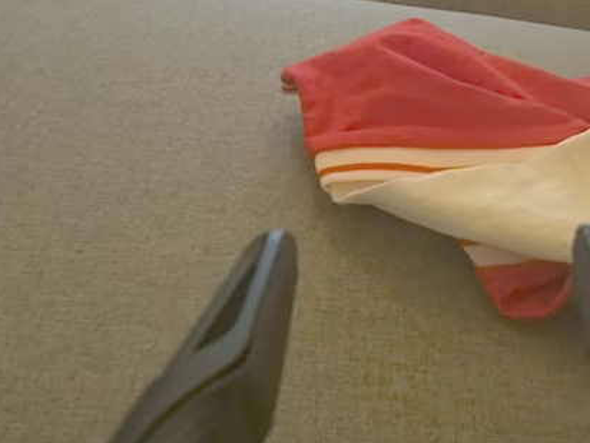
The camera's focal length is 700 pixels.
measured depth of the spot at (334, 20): 0.390 m.
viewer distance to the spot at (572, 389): 0.208 m.
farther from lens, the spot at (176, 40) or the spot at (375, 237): The spot at (176, 40).
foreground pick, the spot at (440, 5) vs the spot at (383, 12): The spot at (383, 12).
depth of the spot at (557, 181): 0.221 m.
